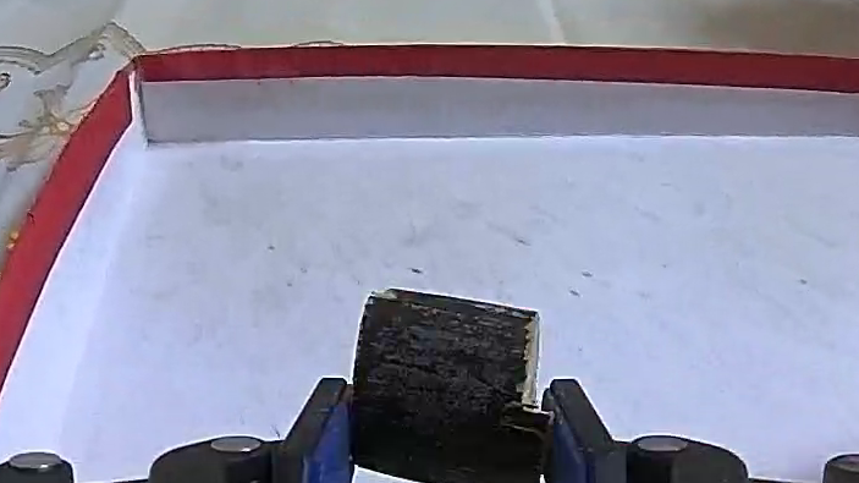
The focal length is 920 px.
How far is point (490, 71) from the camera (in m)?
0.320
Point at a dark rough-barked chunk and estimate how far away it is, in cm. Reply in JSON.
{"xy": [445, 396], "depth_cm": 14.1}
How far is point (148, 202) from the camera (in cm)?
29.0
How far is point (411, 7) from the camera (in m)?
0.431
